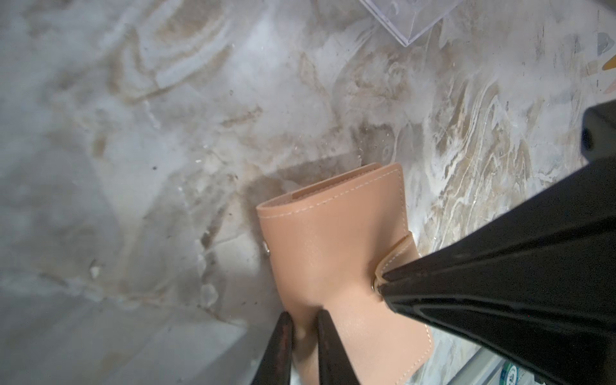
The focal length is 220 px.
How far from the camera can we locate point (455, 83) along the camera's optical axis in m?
0.163

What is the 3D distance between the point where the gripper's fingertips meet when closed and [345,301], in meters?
0.021

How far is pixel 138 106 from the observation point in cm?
7.3

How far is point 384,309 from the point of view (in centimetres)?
11.0

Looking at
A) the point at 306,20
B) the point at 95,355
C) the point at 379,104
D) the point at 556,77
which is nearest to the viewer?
the point at 95,355

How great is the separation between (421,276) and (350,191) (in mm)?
41

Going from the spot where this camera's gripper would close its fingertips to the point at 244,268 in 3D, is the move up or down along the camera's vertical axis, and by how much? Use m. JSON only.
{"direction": "up", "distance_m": 0.025}

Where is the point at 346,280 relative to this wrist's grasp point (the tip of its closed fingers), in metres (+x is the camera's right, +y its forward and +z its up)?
(0.020, 0.003, 0.018)

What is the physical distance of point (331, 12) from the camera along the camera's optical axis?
108 millimetres

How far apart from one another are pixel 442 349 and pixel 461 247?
140mm

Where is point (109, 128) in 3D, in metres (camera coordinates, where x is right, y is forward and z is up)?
(-0.062, 0.069, 0.022)

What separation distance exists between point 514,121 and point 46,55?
327 millimetres

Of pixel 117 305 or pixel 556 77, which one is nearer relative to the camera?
pixel 117 305

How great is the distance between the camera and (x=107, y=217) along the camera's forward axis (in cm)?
7.0

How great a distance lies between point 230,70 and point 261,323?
0.100 metres

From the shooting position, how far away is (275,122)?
9.6 cm

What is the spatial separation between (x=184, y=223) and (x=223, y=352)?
5.2 centimetres

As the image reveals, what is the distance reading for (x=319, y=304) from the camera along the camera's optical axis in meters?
0.091

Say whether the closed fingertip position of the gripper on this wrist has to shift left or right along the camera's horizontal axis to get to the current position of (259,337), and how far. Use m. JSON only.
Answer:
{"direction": "left", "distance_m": 0.019}

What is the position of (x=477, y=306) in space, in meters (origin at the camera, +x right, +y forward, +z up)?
(0.056, 0.070, -0.031)

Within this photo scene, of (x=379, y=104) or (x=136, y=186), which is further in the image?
(x=379, y=104)

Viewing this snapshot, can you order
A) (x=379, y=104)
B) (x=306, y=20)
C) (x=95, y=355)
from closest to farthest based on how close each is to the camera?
(x=95, y=355) → (x=306, y=20) → (x=379, y=104)

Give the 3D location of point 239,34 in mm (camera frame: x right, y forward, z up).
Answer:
(-26, 87, 63)

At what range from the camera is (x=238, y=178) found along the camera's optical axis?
0.089 metres

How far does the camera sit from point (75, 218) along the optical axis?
0.066 metres

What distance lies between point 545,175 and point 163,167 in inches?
15.72

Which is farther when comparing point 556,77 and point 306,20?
point 556,77
